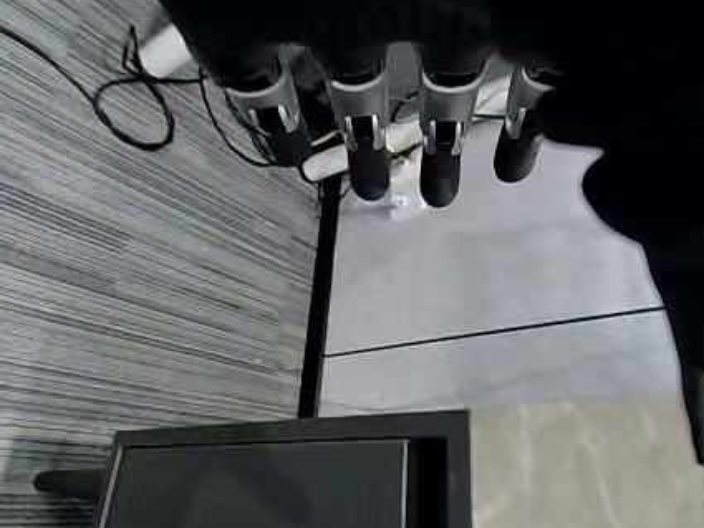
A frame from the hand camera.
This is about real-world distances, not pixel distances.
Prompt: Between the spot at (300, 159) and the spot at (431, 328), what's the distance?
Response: Roughly 73.3cm.

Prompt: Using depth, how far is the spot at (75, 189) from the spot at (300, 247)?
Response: Roughly 42.5cm.

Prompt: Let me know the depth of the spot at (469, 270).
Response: Roughly 86.4cm.

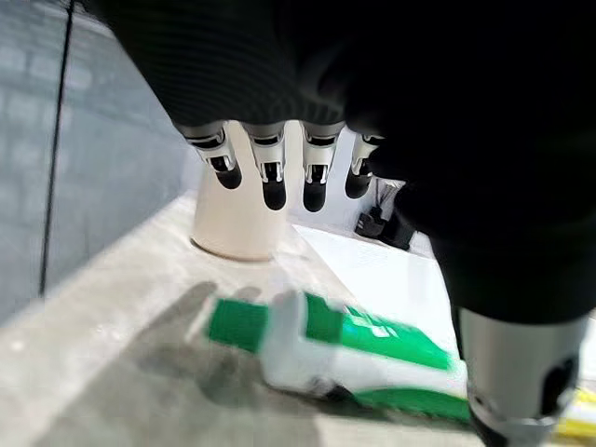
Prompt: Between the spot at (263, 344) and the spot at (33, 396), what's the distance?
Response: Roughly 9.2cm.

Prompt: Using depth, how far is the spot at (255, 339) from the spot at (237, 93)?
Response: Roughly 11.9cm.

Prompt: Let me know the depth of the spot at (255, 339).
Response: Roughly 15.2cm.

